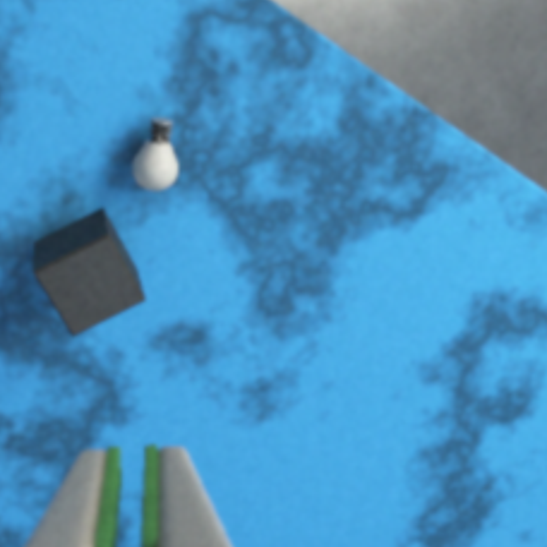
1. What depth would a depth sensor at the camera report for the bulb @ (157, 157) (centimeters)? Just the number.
40.0
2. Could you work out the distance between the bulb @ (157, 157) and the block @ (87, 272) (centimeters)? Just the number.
6.9
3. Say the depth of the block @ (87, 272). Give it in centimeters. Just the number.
39.2
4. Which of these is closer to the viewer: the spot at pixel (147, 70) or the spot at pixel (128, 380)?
spot at pixel (147, 70)
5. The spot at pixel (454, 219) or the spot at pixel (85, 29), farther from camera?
spot at pixel (454, 219)
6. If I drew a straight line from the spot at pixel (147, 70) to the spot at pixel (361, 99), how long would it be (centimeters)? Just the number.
12.0
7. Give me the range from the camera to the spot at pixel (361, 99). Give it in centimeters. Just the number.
44.0
